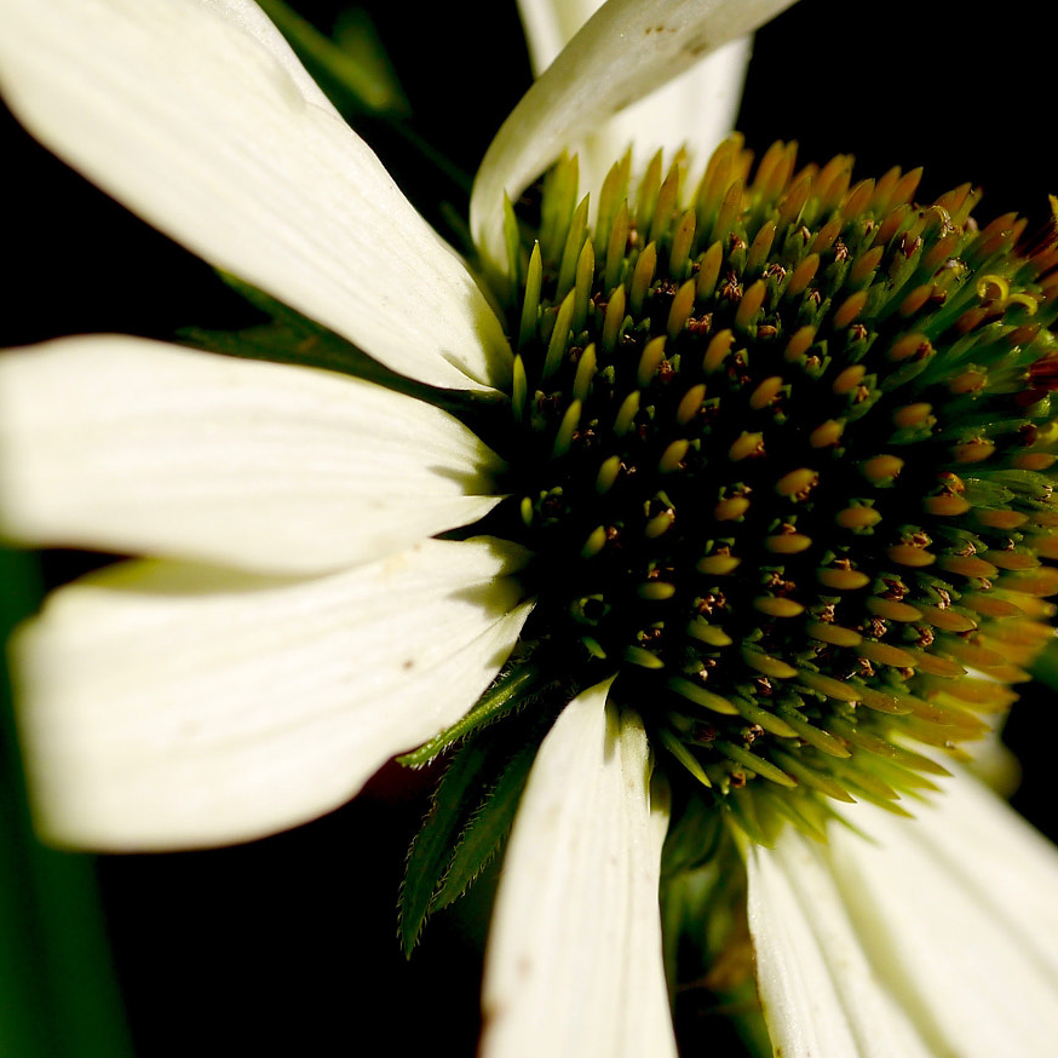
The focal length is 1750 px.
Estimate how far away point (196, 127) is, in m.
0.065
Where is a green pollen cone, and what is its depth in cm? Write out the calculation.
Position in the image: (804, 466)
Endpoints: (794, 149), (799, 823)
Span in the image = √((799 − 794)² + (823 − 149)²) = 674 px
Physical span ≈ 3.4 cm
Distance = focal length × physical span / span in the image = 1750 × 3.4 / 674 = 8.8 cm
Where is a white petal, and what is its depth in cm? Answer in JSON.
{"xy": [182, 99], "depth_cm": 6.4}
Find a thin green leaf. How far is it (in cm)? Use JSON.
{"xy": [489, 826], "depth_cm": 7.8}
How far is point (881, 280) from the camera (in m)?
0.092
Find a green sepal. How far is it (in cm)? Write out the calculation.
Position in the image: (461, 831)
Endpoints: (402, 952), (532, 736)
Span in the image = √((532 − 402)² + (952 − 736)²) = 252 px
Physical span ≈ 1.1 cm
Distance = focal length × physical span / span in the image = 1750 × 1.1 / 252 = 7.6 cm
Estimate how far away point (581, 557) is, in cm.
8.2
